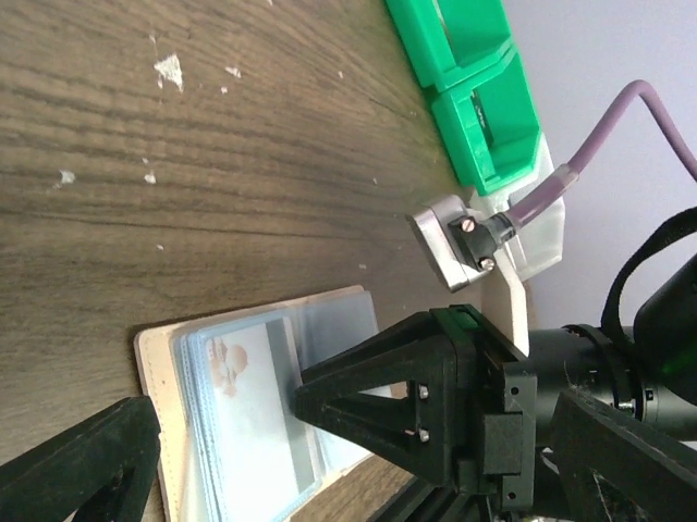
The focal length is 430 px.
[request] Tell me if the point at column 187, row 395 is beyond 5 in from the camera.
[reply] Yes.
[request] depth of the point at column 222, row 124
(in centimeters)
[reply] The camera is 22 cm from the point at column 222, row 124.
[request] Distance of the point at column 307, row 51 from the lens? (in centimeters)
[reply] Depth: 30 cm.
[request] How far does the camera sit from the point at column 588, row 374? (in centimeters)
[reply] About 19 cm.
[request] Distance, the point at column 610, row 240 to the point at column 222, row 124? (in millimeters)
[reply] My estimate is 658 mm.
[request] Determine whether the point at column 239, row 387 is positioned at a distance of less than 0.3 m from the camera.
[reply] Yes.
